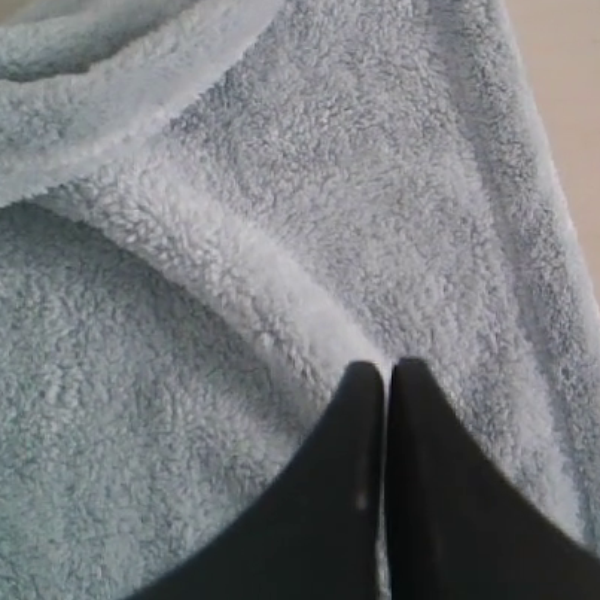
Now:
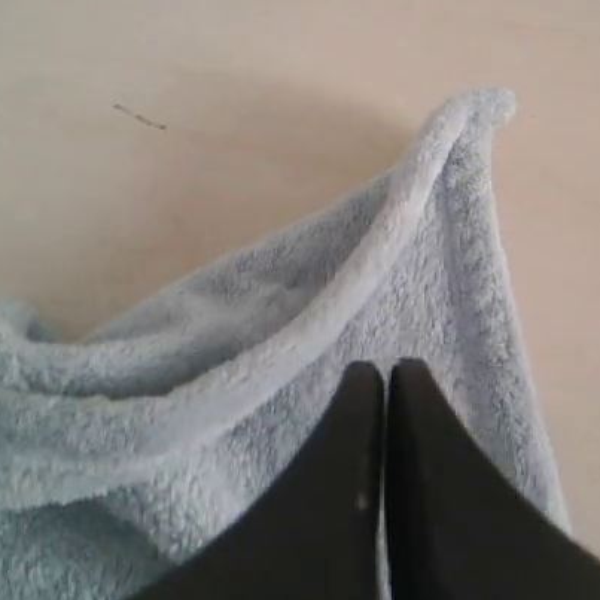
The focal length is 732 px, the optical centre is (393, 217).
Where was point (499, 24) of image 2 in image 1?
out of view
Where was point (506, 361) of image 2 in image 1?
[486, 26]
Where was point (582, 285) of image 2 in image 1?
out of view
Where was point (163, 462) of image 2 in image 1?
[101, 153]
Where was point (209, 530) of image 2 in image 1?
[167, 221]
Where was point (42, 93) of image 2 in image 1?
out of view
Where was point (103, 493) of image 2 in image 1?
[42, 192]
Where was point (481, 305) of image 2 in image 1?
out of view
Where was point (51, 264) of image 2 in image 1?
out of view
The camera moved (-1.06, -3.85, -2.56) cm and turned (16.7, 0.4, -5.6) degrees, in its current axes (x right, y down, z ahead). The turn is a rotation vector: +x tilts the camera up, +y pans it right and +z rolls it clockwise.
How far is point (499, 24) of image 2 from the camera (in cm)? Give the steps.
Match in image 1: out of view, so can't triangulate
Depth ~ 32.0 cm
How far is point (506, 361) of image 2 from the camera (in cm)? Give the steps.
Match in image 1: (486, 26)
Lens distortion: small
Corrected for the turn = (486, 26) rotated by (-16.7, -0.4, 5.6) degrees = (485, 253)
Disparity in y = 253 - 361 = -108 px
Pixels from centre = 253 - 217 = 36 px
Depth = (focal length * move down - pixels from centre * move ahead) / disparity = (732 * (-3.85) - 36 * (-2.56)) / (-108) = (-2818.2 - (-92.16)) / (-108) = -2726.04 / (-108) = 25.2 cm
